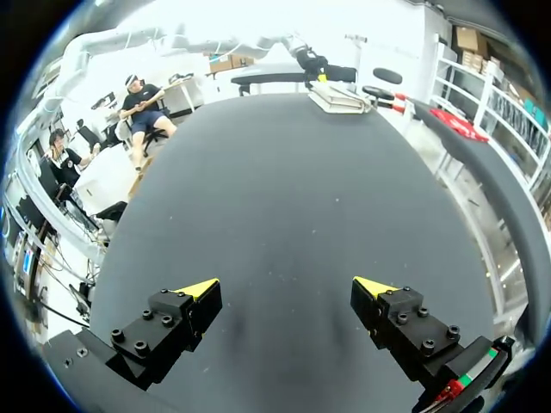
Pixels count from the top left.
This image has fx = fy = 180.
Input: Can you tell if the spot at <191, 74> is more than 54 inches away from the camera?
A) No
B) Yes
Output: B) Yes
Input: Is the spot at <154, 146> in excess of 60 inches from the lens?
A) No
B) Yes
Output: B) Yes
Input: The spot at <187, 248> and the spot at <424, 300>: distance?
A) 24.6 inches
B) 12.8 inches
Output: B) 12.8 inches
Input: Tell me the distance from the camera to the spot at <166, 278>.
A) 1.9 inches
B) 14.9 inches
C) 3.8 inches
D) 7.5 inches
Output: D) 7.5 inches
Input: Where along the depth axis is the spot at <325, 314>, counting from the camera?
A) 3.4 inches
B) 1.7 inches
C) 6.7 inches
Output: C) 6.7 inches
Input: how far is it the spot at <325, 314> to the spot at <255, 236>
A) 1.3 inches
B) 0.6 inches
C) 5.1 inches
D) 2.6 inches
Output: C) 5.1 inches
